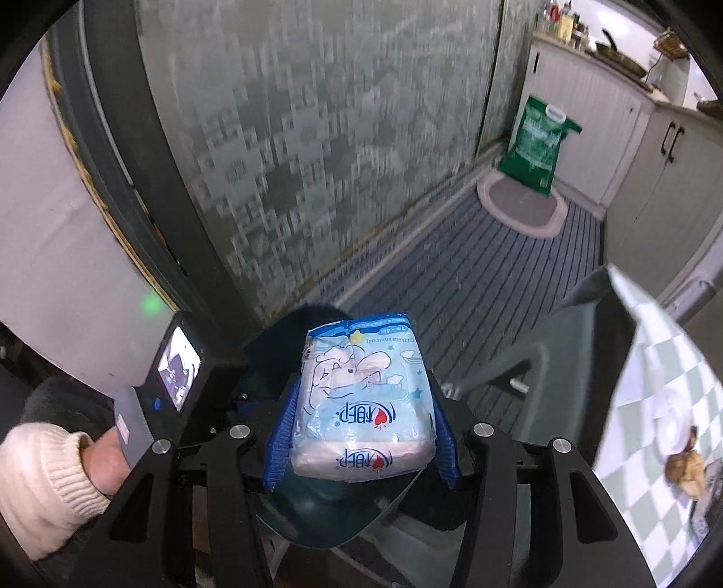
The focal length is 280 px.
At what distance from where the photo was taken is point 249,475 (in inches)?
2.38

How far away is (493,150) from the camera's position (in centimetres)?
98.5

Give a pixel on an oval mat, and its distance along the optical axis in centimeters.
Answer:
[524, 208], 90.7 centimeters

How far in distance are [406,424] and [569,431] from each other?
0.105 metres

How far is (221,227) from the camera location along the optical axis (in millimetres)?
290

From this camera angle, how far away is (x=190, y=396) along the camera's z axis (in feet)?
0.470

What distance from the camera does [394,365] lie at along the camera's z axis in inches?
4.29

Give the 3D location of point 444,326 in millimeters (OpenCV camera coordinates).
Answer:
(196, 51, 630)

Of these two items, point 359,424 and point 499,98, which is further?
point 499,98

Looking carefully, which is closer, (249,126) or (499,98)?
(249,126)

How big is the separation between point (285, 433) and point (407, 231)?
668 millimetres

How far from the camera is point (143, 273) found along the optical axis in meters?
0.197

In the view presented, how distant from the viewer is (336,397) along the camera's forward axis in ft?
0.326

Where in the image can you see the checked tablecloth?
(647, 399)

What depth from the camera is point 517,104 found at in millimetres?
1008

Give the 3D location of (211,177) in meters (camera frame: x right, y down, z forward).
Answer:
(-0.159, -0.135, 0.240)

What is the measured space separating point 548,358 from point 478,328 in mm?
469

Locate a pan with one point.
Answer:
(622,56)

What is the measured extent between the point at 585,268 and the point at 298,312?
983 mm

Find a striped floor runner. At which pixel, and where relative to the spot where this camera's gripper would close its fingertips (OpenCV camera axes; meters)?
(492, 267), offset (0.378, -0.145, 0.605)

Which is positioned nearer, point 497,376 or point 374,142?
point 497,376
